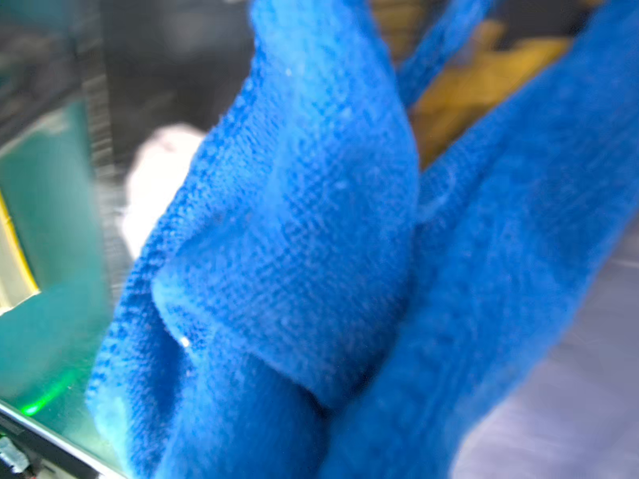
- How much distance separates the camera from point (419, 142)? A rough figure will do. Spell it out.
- three inches
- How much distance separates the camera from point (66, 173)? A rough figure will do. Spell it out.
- four inches
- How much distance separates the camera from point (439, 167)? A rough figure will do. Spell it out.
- three inches
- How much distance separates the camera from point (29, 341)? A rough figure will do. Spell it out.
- six inches
